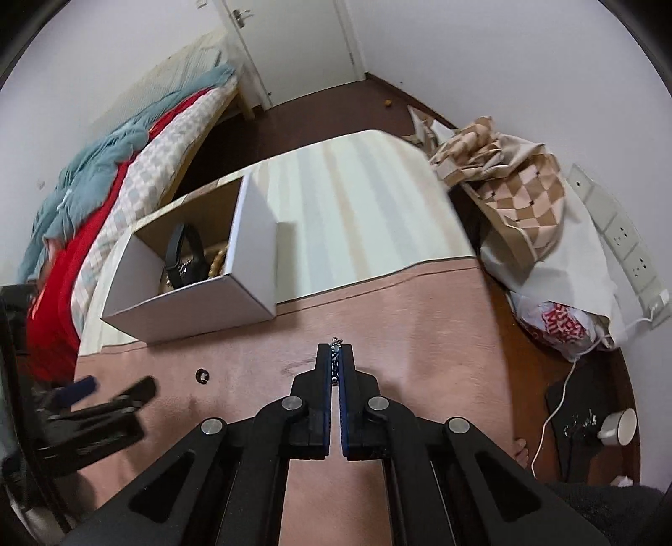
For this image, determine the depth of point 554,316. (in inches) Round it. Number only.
16

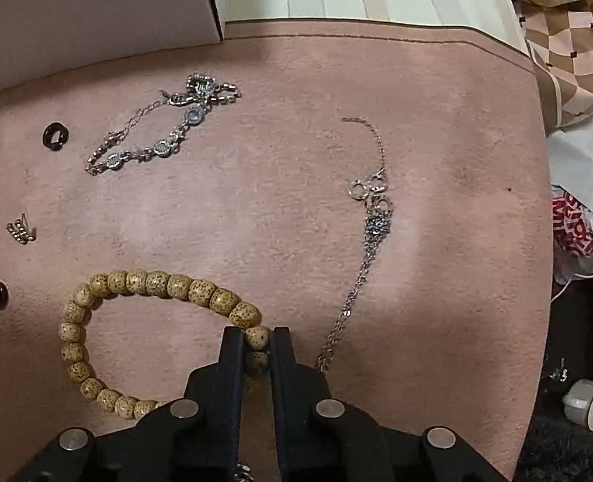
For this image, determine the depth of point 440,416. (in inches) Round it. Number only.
4

